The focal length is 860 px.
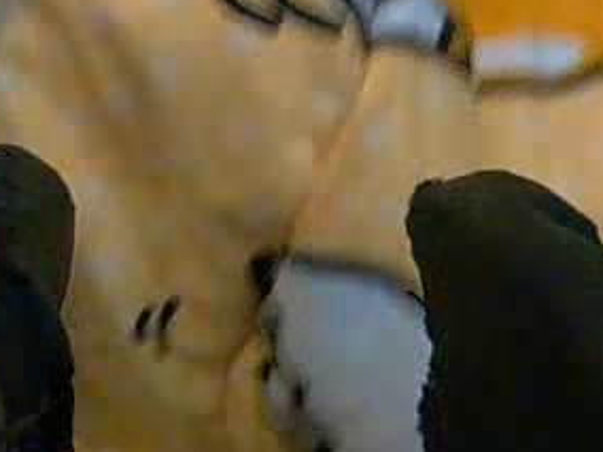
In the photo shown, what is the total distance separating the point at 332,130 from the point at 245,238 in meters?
0.050

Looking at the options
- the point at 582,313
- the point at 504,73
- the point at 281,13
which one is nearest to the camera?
the point at 582,313

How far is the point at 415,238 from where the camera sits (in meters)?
0.109

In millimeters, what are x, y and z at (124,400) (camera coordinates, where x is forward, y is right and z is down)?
(365, -75, 72)

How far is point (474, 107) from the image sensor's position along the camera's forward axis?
0.300 meters

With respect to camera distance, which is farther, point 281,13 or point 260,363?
point 260,363

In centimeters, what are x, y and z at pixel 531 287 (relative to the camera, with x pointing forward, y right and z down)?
(8.0, 1.9, 0.5)

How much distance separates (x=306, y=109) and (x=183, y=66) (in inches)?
1.64

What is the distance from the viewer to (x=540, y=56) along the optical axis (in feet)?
1.040

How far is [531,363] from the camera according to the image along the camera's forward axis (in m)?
0.079

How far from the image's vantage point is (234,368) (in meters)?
0.336

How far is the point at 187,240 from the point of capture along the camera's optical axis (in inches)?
12.02

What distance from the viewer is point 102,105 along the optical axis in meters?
0.293

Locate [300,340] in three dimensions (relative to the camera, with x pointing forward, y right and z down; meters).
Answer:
(0.299, -0.001, 0.038)

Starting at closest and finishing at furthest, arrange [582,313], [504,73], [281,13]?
[582,313] → [281,13] → [504,73]

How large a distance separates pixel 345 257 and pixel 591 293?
0.659 feet

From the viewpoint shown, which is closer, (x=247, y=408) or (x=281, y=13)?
(x=281, y=13)

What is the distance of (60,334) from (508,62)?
0.261 meters

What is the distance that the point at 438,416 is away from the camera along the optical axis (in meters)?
0.100

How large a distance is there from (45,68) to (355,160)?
0.376 ft

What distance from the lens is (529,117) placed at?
0.998 ft

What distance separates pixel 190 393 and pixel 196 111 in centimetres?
12.6

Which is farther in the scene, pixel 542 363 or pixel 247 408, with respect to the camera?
pixel 247 408
